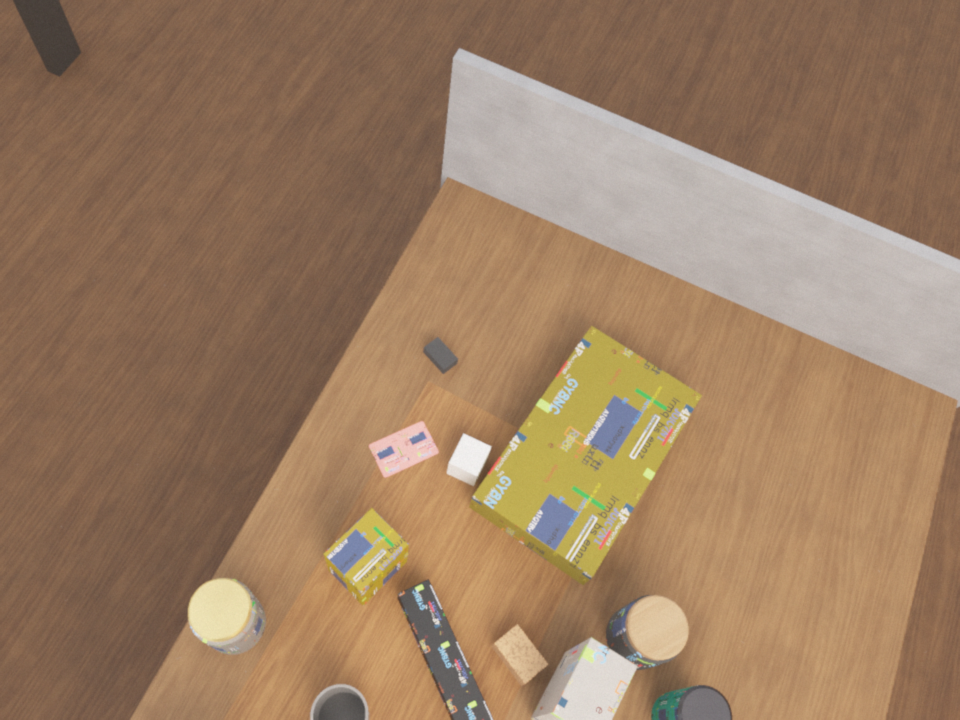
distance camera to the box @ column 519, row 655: 112 centimetres
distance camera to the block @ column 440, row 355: 131 centimetres
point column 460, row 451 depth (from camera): 121 centimetres
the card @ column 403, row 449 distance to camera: 126 centimetres
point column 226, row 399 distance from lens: 197 centimetres
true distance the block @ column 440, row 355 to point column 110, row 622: 97 centimetres
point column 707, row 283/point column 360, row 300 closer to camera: point column 707, row 283
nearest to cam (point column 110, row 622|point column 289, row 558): point column 289, row 558
